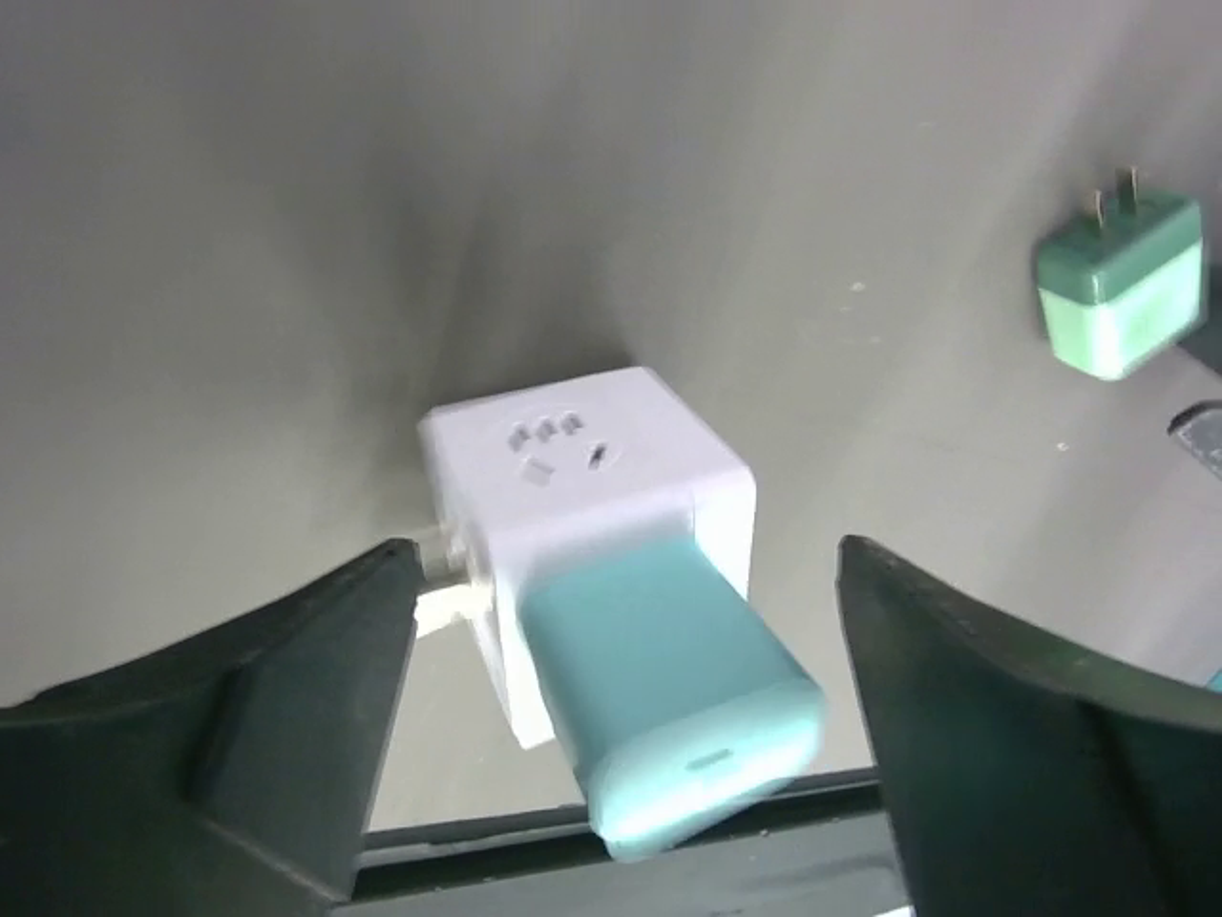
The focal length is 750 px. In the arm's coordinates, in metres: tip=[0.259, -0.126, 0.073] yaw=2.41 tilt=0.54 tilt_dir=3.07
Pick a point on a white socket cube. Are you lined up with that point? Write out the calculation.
White socket cube: at (571, 478)
Spot straight below the gripper: (625, 555)
Offset right in the image ≈ -0.005 m
Offset up in the image ≈ 0.012 m
Image right, in the arm's axes = (cos(yaw), sin(yaw)) = (cos(2.41), sin(2.41)) = (-0.744, 0.668)
Image up, in the arm's axes = (-sin(yaw), cos(yaw)) = (-0.668, -0.744)
Move = offset right · image right + offset up · image up = -0.005 · (-0.744, 0.668) + 0.012 · (-0.668, -0.744) = (-0.004, -0.012) m
New position = tip + move = (0.259, -0.126) + (-0.004, -0.012) = (0.255, -0.138) m
Distance to move = √((-0.004)² + (-0.012)²) = 0.013 m
Lined up (within 0.02 m)? 0.013 < 0.02, so yes
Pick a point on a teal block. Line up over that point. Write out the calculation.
Teal block: at (671, 707)
Spot straight below the gripper: (625, 555)
Offset right in the image ≈ -0.008 m, after correcting for the viewing angle (in raw pixels, the point is right of the landing spot)
Offset up in the image ≈ -0.003 m
Image right, in the arm's axes = (cos(yaw), sin(yaw)) = (cos(2.41), sin(2.41)) = (-0.744, 0.668)
Image up, in the arm's axes = (-sin(yaw), cos(yaw)) = (-0.668, -0.744)
Move = offset right · image right + offset up · image up = -0.008 · (-0.744, 0.668) + (-0.003) · (-0.668, -0.744) = (0.008, -0.003) m
New position = tip + move = (0.259, -0.126) + (0.008, -0.003) = (0.267, -0.129) m
Distance to move = √(0.008² + (-0.003)²) = 0.009 m
Lined up before moving (within 0.02 m)? 0.009 < 0.02, so yes
